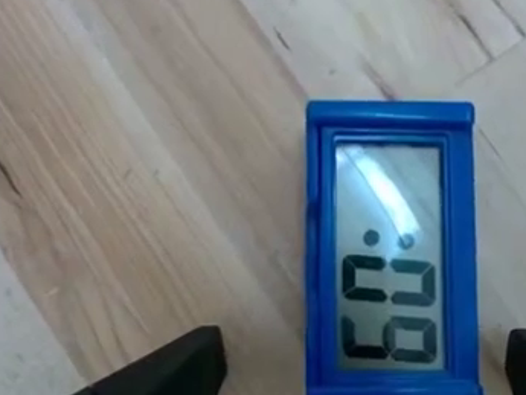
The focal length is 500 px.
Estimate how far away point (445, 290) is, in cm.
8.9
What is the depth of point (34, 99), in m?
0.107
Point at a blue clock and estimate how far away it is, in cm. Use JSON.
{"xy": [391, 253], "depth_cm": 9.0}
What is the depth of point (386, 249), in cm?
9.0
